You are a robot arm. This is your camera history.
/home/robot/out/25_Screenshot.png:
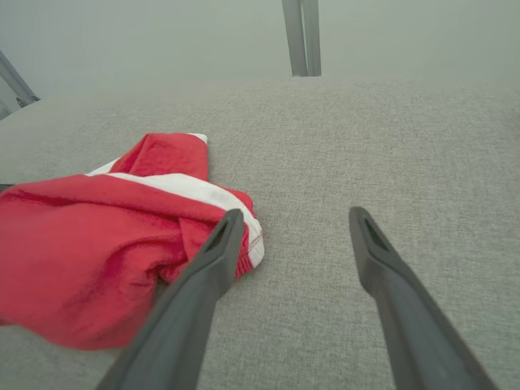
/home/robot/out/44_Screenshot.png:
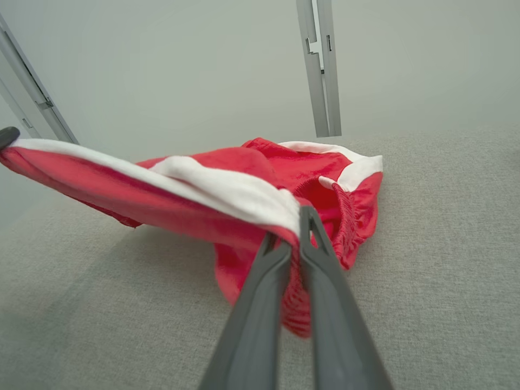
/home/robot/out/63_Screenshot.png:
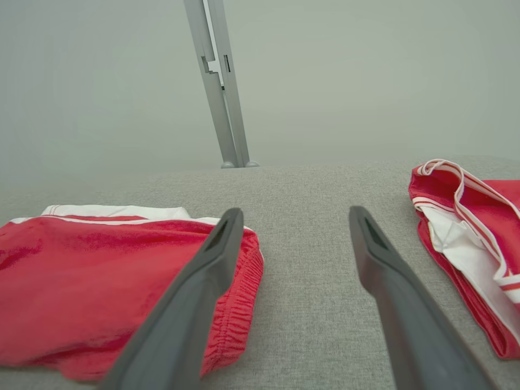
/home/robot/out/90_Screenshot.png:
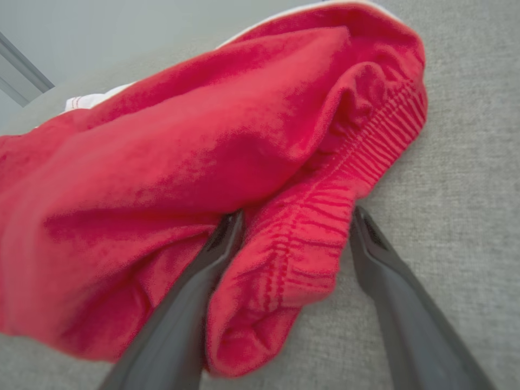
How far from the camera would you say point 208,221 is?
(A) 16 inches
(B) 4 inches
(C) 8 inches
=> B
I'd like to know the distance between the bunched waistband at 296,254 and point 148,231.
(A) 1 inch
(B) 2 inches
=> B
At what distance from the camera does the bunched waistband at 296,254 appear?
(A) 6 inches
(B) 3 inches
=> B
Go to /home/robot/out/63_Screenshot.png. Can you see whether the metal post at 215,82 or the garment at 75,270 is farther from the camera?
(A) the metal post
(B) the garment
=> A
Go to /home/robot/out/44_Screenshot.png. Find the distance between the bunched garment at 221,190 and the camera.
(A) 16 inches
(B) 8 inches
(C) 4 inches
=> C
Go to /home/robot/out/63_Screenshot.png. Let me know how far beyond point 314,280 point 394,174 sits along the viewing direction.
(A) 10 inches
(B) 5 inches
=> B
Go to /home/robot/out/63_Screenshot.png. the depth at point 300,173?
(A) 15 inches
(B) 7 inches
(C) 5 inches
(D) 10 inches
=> A
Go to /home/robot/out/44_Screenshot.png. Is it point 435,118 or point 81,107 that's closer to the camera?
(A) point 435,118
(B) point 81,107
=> A
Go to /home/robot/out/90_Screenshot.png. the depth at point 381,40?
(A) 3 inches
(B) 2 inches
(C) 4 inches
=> C
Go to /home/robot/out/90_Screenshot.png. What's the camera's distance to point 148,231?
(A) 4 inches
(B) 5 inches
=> A
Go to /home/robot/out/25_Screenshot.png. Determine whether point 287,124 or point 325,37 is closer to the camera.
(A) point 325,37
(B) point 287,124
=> B
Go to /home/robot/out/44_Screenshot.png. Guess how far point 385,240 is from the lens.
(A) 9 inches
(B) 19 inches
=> A
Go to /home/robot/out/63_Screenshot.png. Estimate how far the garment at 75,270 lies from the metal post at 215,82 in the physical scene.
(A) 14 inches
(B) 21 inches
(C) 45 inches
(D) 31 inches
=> B
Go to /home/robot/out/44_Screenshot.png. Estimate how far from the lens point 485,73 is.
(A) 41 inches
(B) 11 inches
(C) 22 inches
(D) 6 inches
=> C
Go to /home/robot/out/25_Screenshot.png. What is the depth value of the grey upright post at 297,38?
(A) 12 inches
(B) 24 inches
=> B
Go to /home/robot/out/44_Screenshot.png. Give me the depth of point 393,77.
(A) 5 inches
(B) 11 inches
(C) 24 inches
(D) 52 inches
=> C
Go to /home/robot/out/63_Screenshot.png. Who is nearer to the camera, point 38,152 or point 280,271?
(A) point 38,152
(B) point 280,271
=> B
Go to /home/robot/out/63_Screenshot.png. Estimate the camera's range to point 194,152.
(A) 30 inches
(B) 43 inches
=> A
